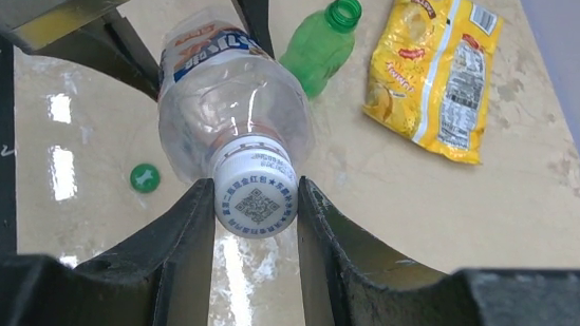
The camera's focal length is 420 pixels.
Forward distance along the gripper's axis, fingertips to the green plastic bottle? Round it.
0.24 metres
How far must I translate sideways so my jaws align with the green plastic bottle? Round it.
Right 0.06 metres
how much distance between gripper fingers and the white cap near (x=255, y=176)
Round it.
0.01 metres
